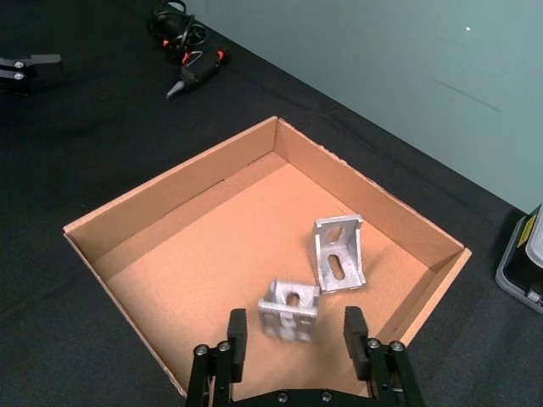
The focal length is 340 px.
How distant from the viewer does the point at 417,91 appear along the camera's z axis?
1.988 feet

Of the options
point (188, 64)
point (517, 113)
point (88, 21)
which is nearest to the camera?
point (188, 64)

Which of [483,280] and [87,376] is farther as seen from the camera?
[483,280]

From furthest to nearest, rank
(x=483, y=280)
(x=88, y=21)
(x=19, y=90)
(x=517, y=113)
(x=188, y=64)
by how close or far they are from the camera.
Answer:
(x=517, y=113), (x=88, y=21), (x=188, y=64), (x=483, y=280), (x=19, y=90)

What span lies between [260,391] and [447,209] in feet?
0.771

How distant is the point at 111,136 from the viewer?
333 mm

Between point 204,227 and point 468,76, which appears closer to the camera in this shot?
point 204,227

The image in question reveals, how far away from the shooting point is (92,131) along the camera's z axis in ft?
1.099

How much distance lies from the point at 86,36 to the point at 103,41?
28mm

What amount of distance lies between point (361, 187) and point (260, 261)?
0.345ft

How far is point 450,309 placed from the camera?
0.252 m

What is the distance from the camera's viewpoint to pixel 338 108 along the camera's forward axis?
400 mm

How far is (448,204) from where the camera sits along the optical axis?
1.052 feet

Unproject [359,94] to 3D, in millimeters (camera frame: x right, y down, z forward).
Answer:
(185, -230, 697)

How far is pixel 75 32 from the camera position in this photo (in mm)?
454

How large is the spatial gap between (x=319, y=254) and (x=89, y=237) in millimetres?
163

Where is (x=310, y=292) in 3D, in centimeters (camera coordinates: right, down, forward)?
(2.7, 6.0, 22.9)

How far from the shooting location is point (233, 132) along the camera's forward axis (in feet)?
1.168

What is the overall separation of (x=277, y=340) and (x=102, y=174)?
0.211 meters

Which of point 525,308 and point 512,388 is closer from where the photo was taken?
point 512,388

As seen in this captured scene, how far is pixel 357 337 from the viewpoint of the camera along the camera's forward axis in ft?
0.464

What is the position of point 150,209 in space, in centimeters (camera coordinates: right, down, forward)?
(-9.3, 0.4, 25.9)

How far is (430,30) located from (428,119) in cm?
15.2
